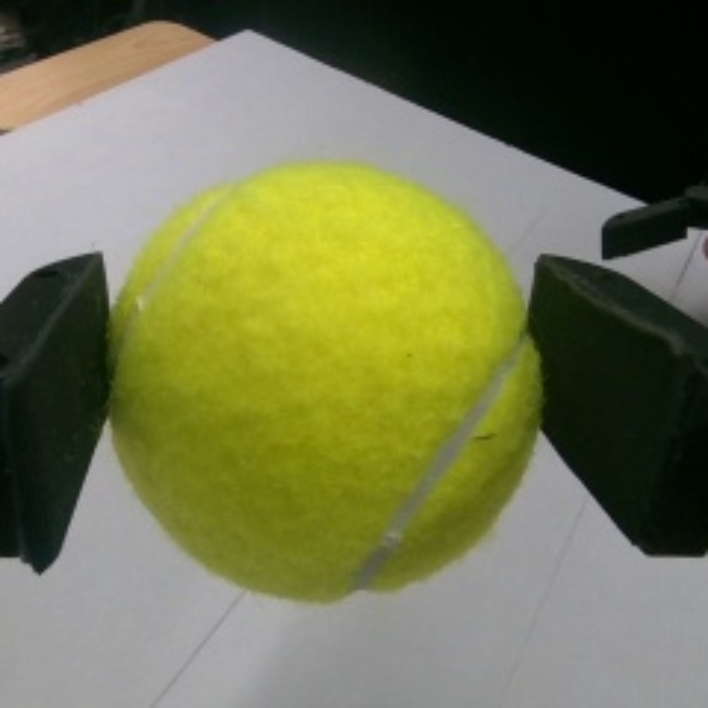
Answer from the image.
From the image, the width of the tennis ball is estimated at 2.6 inches.
